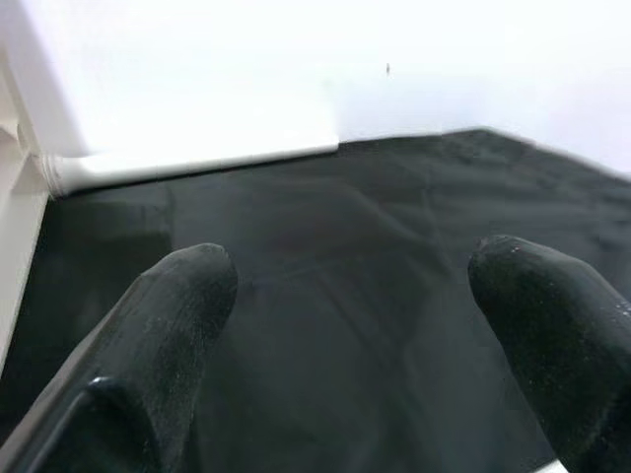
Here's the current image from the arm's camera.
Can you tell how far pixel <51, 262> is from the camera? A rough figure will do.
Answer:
Around 36 cm.
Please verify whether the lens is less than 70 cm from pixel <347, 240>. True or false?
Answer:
true
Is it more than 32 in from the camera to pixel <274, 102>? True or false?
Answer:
false
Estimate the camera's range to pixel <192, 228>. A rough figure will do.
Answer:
That's 41 cm.
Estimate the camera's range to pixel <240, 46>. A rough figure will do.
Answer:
The camera is 47 cm from pixel <240, 46>.
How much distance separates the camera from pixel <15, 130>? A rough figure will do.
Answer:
43 cm.
